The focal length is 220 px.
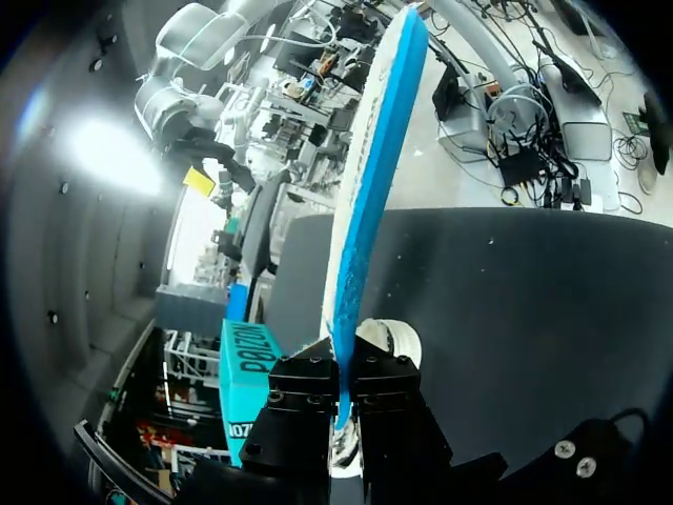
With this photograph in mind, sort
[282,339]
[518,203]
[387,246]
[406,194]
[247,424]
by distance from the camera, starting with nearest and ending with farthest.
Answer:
1. [387,246]
2. [247,424]
3. [282,339]
4. [518,203]
5. [406,194]

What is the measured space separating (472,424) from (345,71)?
2.300 meters

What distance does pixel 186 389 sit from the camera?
2.823 m

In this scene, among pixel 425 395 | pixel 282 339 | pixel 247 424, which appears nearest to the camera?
pixel 425 395

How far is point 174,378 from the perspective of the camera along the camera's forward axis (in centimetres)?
281.5

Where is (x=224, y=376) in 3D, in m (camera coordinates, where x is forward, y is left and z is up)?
(0.632, 0.422, -0.419)

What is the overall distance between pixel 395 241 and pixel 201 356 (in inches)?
164.47

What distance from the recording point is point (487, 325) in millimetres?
165

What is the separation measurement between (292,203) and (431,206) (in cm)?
89.9

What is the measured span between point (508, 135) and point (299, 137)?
340.9 cm

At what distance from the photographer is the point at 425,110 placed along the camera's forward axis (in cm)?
132.7

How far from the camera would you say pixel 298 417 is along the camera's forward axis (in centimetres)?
6.1

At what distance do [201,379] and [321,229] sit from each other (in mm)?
4150

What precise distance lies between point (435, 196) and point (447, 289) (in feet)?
3.556

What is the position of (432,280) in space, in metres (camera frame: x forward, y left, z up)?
(0.233, -0.100, -0.024)

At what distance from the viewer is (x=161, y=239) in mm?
3345

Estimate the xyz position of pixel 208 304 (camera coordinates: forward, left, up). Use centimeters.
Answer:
(156.3, 110.1, -37.7)

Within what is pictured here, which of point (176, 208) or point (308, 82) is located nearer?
point (308, 82)

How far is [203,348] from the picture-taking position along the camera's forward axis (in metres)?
3.169

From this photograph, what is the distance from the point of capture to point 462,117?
685 mm

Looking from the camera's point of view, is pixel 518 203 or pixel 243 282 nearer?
pixel 518 203

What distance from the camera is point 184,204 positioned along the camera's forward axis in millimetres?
3430
